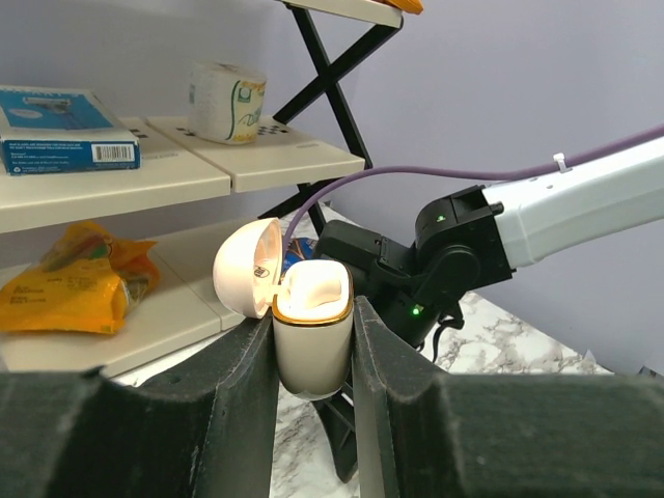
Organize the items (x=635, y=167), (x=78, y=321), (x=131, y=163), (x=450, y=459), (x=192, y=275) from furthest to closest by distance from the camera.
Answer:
(x=192, y=275) → (x=78, y=321) → (x=131, y=163) → (x=635, y=167) → (x=450, y=459)

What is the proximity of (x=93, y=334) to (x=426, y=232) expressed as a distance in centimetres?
41.4

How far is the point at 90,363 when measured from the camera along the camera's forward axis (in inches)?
17.67

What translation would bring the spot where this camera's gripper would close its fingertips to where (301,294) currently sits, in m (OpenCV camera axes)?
(-0.003, -0.008, -0.041)

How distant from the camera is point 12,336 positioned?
0.458m

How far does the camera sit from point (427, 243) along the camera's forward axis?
1.008 feet

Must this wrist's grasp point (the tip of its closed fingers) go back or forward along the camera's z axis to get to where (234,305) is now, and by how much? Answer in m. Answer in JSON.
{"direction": "back", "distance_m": 0.043}

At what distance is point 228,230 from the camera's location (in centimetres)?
77.3

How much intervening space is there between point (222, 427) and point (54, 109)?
1.738ft

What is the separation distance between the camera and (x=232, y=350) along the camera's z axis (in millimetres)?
94

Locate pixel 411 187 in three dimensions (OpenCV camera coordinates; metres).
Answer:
(0.170, -0.148, 0.900)

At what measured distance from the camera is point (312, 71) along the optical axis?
33.14 inches

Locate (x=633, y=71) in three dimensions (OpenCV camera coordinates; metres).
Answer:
(0.445, -0.273, 0.599)

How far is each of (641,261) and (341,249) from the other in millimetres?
580

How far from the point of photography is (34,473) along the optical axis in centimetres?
3.0

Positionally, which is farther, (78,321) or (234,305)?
(78,321)

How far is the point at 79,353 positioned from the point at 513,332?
2.156 ft

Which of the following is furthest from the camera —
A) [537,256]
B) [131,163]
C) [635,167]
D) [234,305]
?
[131,163]

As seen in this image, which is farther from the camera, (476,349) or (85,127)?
(476,349)

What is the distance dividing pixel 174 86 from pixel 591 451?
73.1cm

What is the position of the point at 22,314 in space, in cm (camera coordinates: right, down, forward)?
(-34.3, 6.7, 44.1)

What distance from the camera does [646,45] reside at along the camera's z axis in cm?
58.4

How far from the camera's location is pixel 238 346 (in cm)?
9.6

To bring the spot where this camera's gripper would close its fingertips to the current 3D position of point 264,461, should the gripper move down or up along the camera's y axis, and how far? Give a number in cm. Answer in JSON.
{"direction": "down", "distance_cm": 3.3}

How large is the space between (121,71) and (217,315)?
0.378 metres

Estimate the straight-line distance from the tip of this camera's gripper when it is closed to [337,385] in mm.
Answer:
42
